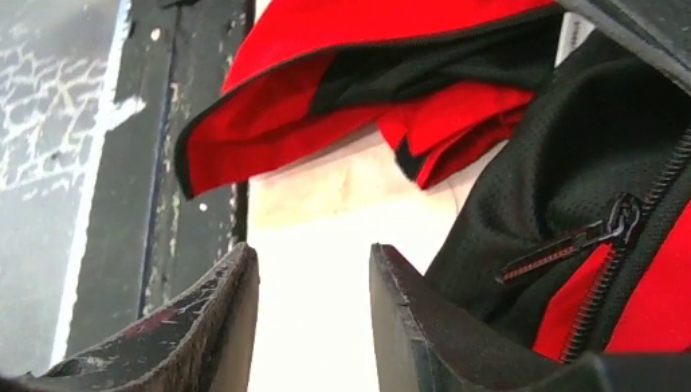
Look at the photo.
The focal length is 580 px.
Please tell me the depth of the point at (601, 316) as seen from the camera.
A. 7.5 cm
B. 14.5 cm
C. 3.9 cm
B
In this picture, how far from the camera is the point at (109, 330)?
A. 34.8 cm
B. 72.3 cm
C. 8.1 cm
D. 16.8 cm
A
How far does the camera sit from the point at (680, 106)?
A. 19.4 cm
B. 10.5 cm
A
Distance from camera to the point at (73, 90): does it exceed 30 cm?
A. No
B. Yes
B
